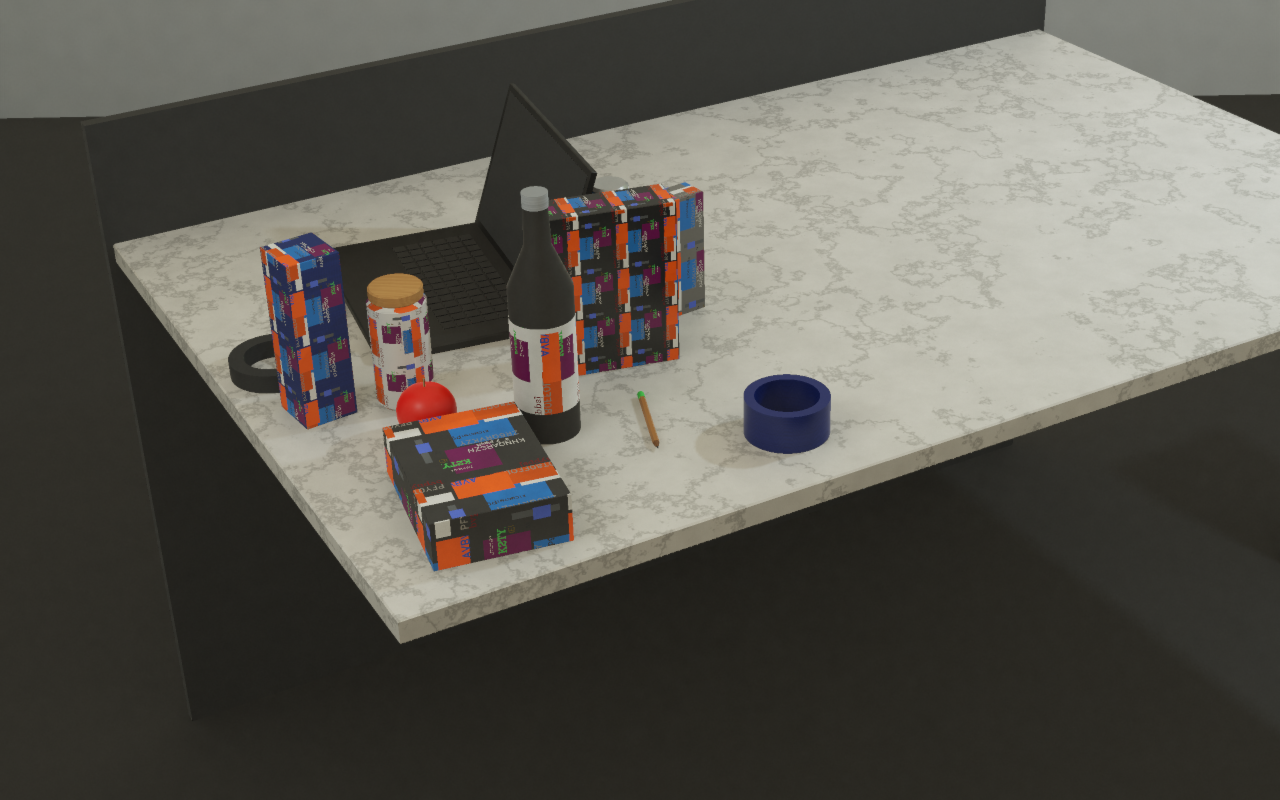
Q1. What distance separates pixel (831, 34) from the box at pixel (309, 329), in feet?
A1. 4.3 ft

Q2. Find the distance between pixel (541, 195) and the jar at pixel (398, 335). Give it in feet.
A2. 0.9 ft

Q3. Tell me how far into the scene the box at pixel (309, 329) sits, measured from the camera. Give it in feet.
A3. 7.4 ft

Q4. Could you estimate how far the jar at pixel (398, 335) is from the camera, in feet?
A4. 7.5 ft

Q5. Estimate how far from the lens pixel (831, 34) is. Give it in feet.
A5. 10.6 ft

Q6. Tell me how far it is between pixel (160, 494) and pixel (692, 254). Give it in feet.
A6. 3.3 ft

